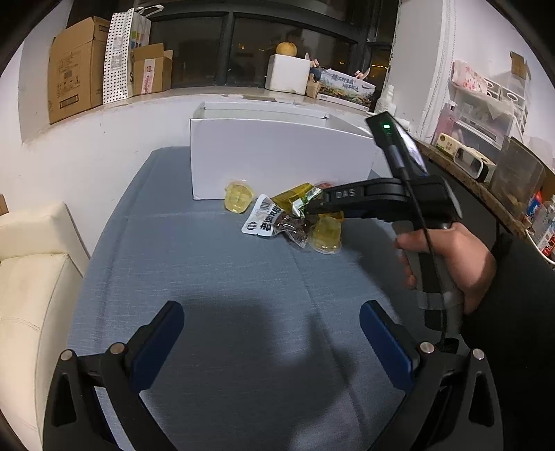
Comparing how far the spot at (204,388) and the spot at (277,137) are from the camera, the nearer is the spot at (204,388).
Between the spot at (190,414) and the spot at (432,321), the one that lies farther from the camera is the spot at (432,321).
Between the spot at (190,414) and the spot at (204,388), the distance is 1.0 inches.
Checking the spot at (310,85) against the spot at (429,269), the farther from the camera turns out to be the spot at (310,85).
